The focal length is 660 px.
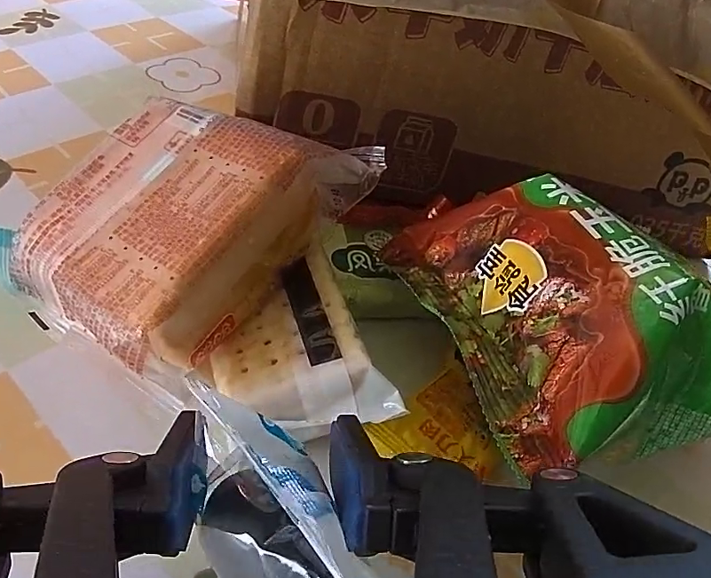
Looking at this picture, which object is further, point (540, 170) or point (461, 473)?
point (540, 170)

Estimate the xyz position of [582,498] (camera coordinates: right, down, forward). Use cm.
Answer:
(3.4, 3.1, 9.2)

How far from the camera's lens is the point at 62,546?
7.1 cm

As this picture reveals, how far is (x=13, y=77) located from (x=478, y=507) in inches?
13.48

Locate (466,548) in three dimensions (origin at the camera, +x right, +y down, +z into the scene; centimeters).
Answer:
(1.5, 3.2, 7.8)

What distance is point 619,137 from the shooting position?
296mm

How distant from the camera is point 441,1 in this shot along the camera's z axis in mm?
240

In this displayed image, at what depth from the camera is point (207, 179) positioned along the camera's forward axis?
202 millimetres

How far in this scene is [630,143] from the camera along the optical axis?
0.979ft

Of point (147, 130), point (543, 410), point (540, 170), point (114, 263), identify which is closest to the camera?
point (543, 410)

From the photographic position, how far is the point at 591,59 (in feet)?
0.87

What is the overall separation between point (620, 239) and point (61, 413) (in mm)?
183

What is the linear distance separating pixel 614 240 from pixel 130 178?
0.16 metres

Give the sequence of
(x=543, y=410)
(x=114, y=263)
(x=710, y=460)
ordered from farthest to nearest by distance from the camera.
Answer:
(x=710, y=460)
(x=114, y=263)
(x=543, y=410)

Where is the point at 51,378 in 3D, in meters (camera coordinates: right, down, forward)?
(-0.100, 0.031, 0.203)

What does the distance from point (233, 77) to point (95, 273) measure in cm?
22.0

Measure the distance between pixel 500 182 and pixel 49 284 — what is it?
0.21 metres

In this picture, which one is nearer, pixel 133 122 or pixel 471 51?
pixel 133 122

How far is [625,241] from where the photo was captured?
191 mm

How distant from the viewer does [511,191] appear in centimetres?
22.1

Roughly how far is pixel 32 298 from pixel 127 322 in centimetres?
5.7

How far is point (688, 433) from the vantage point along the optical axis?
0.20m

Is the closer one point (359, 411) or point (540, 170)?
point (359, 411)
